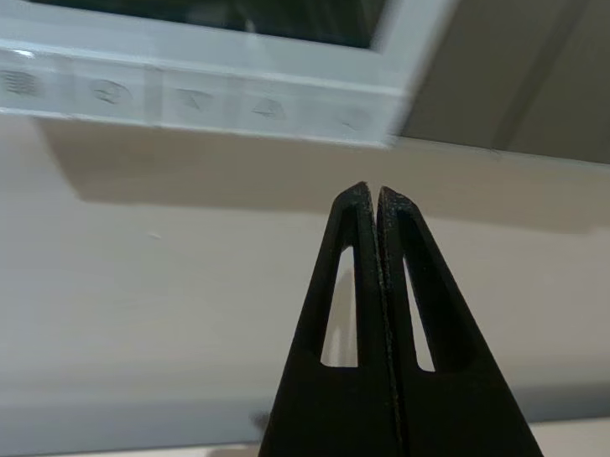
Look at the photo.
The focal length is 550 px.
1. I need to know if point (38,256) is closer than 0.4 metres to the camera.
yes
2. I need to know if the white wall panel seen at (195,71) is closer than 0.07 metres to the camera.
no
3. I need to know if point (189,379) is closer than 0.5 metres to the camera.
yes
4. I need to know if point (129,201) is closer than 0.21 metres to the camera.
yes
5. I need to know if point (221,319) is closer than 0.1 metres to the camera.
no
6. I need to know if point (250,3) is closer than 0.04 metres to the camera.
no
